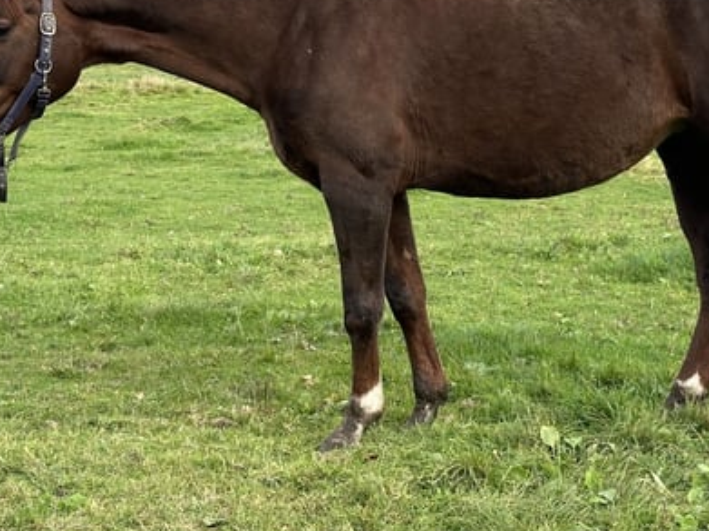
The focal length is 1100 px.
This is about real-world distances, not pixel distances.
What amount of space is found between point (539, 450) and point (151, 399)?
228 centimetres

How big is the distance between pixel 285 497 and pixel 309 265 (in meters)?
4.93

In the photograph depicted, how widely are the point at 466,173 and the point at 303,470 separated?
5.35 feet

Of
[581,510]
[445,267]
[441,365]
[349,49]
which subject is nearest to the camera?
[581,510]

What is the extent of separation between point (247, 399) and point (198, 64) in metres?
1.88

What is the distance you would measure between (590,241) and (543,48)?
503 centimetres

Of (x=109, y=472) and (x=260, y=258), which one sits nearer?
(x=109, y=472)

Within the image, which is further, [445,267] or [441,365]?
[445,267]

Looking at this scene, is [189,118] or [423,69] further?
[189,118]

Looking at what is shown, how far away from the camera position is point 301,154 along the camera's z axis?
5295 mm

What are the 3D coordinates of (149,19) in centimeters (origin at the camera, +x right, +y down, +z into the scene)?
(-99, -119, 534)

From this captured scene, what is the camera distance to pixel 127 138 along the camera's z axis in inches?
676

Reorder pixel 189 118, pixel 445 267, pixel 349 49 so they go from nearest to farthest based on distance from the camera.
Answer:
pixel 349 49, pixel 445 267, pixel 189 118

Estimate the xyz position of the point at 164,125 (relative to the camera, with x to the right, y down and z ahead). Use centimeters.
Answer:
(-316, -233, 1845)

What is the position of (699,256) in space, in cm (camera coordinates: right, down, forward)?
(191, -5, 596)

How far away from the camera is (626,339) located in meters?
7.00

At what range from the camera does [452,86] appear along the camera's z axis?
5202 millimetres

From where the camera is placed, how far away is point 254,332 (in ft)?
24.5

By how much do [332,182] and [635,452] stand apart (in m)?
1.88

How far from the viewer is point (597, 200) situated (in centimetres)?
1310

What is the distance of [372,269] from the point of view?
5327mm

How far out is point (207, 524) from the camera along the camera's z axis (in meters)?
4.49

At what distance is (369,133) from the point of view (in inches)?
201
